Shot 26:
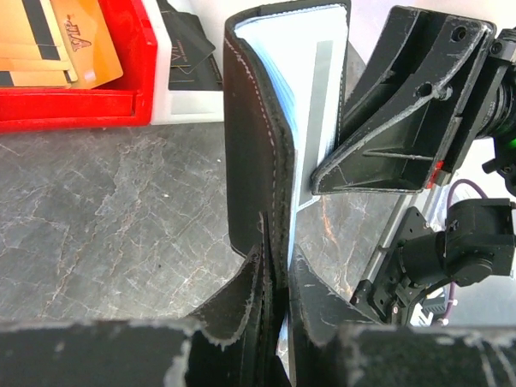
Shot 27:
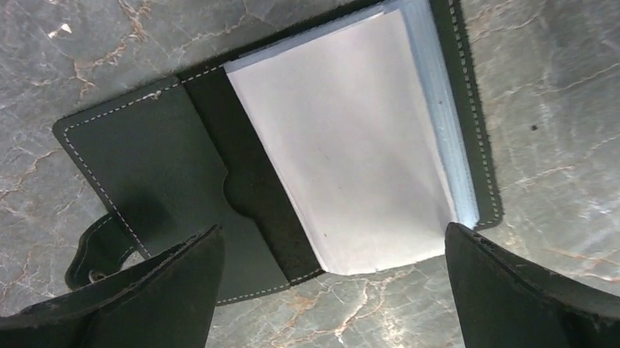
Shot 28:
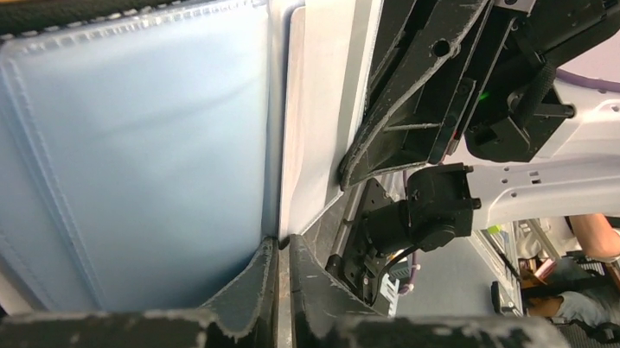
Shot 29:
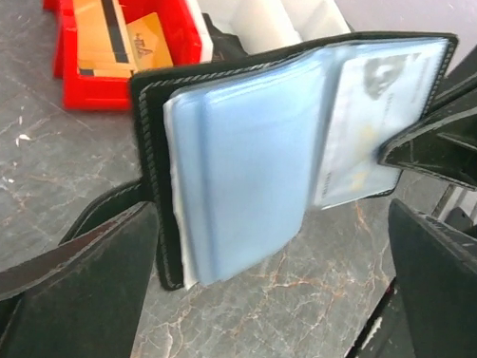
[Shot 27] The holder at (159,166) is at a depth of 160 mm.
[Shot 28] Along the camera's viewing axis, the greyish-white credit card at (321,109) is 129 mm out.
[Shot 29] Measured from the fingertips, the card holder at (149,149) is 48 mm away.
